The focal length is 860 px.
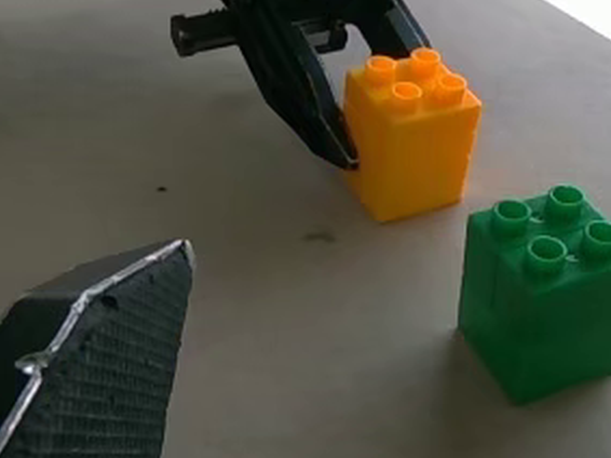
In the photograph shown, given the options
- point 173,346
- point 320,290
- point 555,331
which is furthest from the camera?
point 320,290

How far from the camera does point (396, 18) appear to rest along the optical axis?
294mm

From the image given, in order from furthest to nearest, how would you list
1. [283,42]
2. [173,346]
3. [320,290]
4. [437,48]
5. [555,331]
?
[437,48] > [283,42] > [320,290] > [555,331] > [173,346]

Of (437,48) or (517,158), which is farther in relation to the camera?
(437,48)

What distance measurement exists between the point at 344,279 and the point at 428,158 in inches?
1.78

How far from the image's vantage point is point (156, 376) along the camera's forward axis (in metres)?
0.094

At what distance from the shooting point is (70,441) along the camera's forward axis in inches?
2.93

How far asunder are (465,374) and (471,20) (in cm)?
20.4

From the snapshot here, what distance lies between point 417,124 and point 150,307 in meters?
0.166

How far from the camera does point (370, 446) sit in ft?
0.648

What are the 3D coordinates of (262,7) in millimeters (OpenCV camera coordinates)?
(-14, -73, 282)

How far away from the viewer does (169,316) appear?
97mm

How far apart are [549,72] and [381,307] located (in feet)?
0.485

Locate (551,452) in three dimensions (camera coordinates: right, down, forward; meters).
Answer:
(0.056, 0.051, 0.192)

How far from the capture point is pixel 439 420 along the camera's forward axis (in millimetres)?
202

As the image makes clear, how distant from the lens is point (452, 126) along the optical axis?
0.249 meters

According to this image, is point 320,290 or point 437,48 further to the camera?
point 437,48

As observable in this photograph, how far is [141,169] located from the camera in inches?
11.23

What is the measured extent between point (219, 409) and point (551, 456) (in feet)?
0.255

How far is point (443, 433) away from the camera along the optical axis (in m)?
0.199

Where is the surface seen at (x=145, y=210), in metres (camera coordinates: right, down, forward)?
(-0.048, -0.006, 0.269)

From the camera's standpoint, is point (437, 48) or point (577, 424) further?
point (437, 48)

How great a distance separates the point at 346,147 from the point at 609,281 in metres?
0.101
